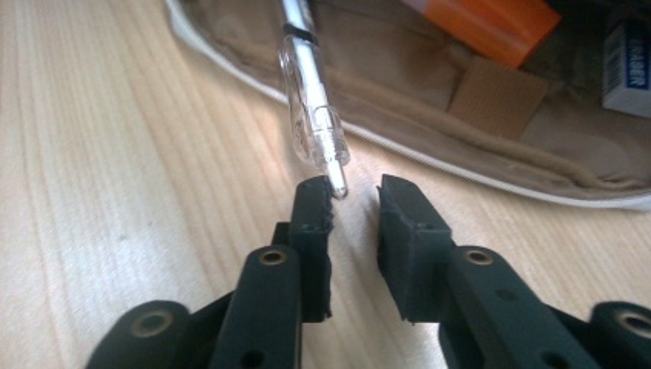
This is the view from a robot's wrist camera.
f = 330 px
Operator: Would the spot at pixel 432,74 be more than 2 in from the camera in this shot?
[1] Yes
[2] No
Robot: 1
Operator: distance from camera to the spot at pixel 418,314?
[1] 2.9 in
[2] 1.8 in
[3] 4.7 in
[4] 1.1 in
Robot: 1
Operator: Compute the norm of the vector from the spot at pixel 418,314 to the spot at pixel 427,109.
[1] 1.4 in
[2] 2.7 in
[3] 0.7 in
Robot: 2
Operator: I want to know how far the spot at pixel 446,197 is from the camera.
[1] 4.5 in
[2] 9.1 in
[3] 36.9 in
[4] 18.3 in
Robot: 1
Operator: please estimate depth for the spot at pixel 201,34
[1] 11.9 in
[2] 4.9 in
[3] 18.6 in
[4] 7.6 in
Robot: 2
Operator: How far away does the spot at pixel 135,136 sit from the point where this was shot?
[1] 5.0 in
[2] 7.4 in
[3] 3.3 in
[4] 2.2 in
Robot: 1
